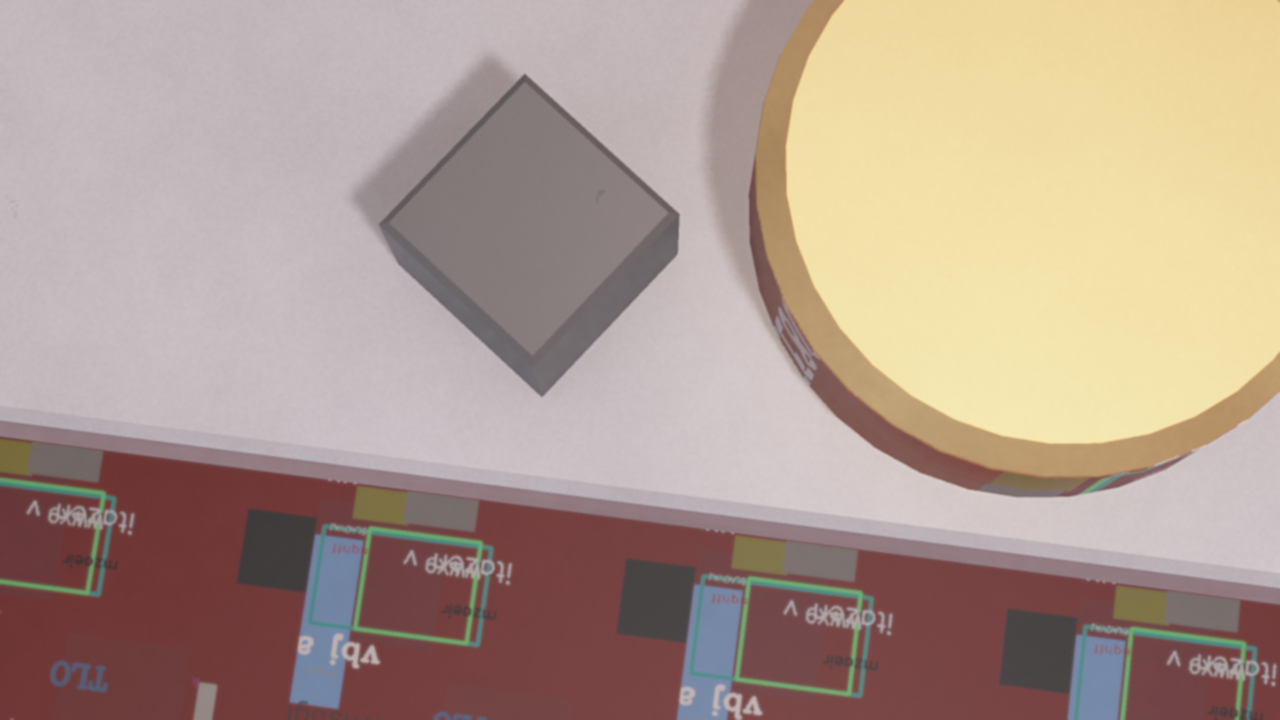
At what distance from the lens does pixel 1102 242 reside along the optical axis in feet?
1.143

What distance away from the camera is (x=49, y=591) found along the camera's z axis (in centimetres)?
103.3

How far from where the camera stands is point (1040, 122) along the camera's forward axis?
35.1 cm

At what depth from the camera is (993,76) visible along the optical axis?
352 millimetres

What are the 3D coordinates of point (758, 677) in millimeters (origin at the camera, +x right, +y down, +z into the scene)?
(48, 128, 1026)

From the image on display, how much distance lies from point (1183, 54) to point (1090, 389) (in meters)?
0.049

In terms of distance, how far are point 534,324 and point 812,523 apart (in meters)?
0.057

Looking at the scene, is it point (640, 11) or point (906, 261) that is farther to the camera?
point (640, 11)

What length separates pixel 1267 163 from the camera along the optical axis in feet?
1.148

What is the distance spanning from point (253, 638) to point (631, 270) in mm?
699

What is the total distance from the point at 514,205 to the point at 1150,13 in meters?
0.093

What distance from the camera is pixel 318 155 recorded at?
0.389 m

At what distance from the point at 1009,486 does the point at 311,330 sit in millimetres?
107

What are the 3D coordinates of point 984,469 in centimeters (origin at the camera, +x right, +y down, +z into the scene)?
(4.8, 1.5, 35.1)

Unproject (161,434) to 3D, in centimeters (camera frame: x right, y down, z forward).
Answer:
(-7.2, 1.1, 38.3)

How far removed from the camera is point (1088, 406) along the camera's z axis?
1.131 ft

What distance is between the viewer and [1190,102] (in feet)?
1.153

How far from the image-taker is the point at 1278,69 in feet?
1.156

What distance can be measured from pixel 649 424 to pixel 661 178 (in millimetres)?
38

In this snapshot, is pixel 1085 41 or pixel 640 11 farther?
pixel 640 11
